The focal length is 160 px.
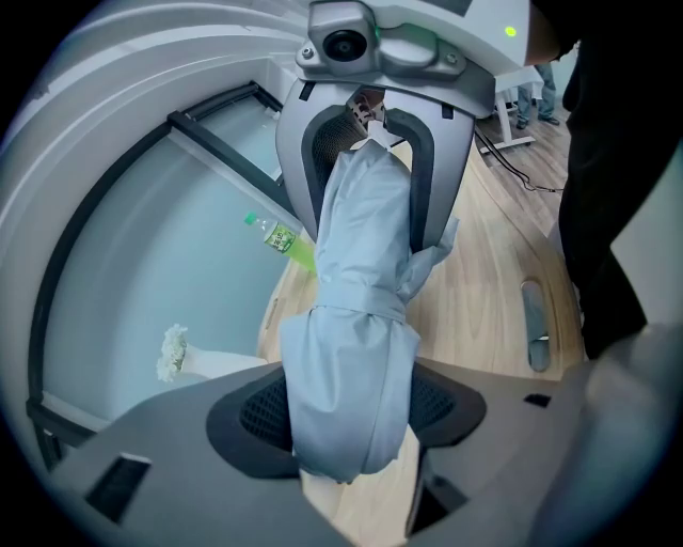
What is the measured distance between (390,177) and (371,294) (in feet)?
0.239

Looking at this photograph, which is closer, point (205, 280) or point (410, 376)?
point (410, 376)

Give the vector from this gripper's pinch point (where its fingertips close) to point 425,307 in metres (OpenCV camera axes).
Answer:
(0.118, -0.004, 0.121)

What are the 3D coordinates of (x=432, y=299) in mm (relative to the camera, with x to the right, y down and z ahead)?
(137, 38, 228)

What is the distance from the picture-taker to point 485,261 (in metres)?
0.195

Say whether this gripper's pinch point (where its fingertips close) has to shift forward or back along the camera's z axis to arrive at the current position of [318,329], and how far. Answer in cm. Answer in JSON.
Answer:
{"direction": "back", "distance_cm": 2.0}

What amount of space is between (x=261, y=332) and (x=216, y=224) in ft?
2.186

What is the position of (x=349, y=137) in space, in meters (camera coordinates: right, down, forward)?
(0.004, -0.109, 0.104)

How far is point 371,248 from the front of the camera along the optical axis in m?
0.082

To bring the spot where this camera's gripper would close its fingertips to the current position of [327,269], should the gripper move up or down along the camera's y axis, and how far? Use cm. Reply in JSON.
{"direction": "up", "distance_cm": 5.7}

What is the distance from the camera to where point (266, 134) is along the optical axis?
39.35 inches

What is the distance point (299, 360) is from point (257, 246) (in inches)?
39.43

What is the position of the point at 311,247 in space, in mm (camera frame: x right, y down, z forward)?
(-91, -78, 435)

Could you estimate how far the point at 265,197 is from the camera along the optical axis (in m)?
0.950

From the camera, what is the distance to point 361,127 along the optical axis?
106 millimetres

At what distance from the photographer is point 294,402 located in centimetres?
7.6

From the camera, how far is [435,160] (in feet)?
0.213

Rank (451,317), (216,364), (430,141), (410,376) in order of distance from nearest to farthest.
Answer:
(430,141) < (410,376) < (451,317) < (216,364)

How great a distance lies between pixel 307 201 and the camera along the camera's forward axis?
0.308ft

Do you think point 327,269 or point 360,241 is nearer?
point 360,241

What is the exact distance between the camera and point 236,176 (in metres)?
0.805

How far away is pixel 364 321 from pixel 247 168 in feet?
3.847

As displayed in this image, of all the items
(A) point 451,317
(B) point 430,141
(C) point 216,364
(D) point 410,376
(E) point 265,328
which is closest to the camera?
(B) point 430,141

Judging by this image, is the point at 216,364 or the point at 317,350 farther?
the point at 216,364

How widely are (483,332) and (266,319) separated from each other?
24.71 inches

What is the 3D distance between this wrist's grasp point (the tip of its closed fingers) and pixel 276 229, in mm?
335

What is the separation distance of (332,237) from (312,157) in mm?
48
